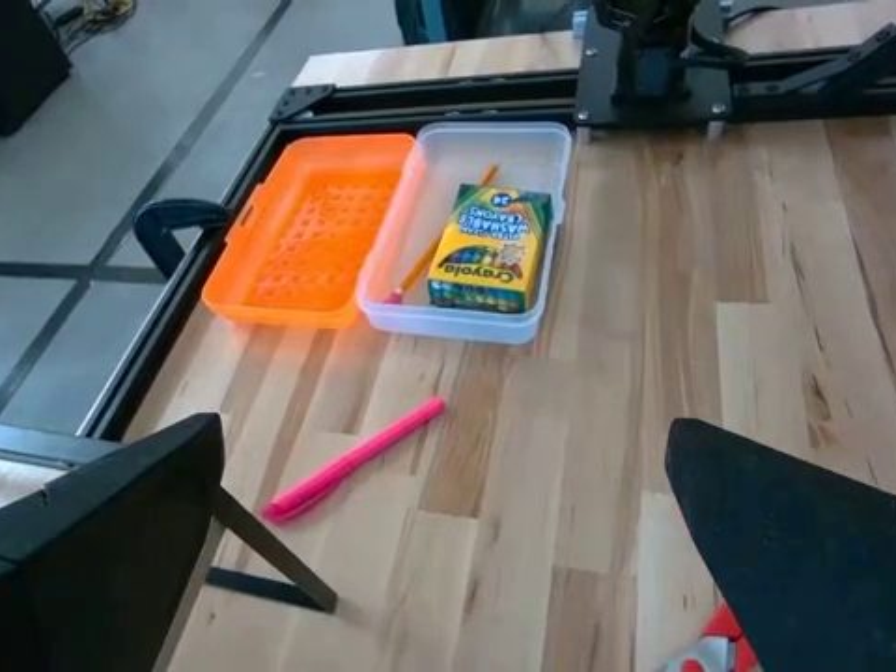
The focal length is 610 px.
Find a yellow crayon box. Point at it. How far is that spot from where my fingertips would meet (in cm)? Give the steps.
Where the fingertips would meet: pixel (459, 448), depth: about 11.0 cm
Yellow crayon box: pixel (484, 269), depth: about 43.6 cm
Ahead = object depth - fingertip depth = 43.6 - 11.0 = 32.6 cm
Right of the fingertips: about 4.8 cm
Down from the fingertips: about -7.1 cm
Distance = sqrt(ahead^2 + right^2 + down^2) = sqrt(32.6^2 + 4.8^2 + (-7.1)^2) = 33.7 cm
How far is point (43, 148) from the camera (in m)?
2.893
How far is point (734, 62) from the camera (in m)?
0.514
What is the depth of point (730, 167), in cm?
48.6
